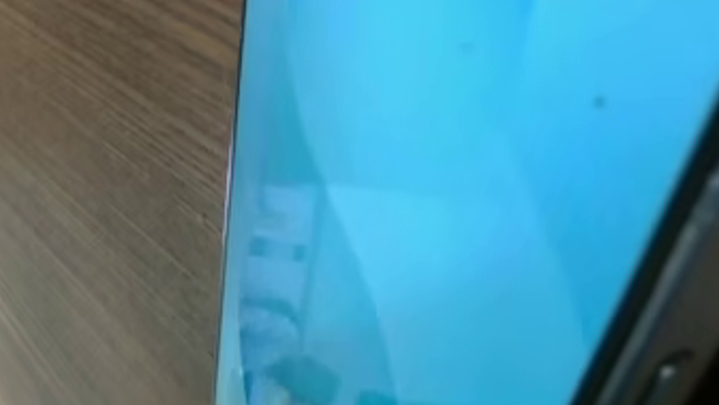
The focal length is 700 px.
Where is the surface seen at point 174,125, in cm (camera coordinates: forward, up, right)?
(12.2, 1.4, -3.3)

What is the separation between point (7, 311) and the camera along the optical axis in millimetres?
238

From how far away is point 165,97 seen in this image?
121 mm

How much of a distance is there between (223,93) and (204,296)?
0.043m

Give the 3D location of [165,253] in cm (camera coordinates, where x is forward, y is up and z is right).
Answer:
(13.7, -1.0, -3.9)

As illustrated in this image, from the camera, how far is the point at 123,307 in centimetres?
16.1

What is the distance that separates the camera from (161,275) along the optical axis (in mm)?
142

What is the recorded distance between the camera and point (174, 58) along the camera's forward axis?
0.116 metres

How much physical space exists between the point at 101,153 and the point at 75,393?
0.100 meters

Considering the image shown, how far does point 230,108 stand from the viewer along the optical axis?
108mm

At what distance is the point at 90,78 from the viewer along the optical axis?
139 millimetres

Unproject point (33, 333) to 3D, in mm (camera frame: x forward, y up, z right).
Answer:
(223, -44, -109)

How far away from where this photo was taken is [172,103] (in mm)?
120

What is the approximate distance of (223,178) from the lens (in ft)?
0.377
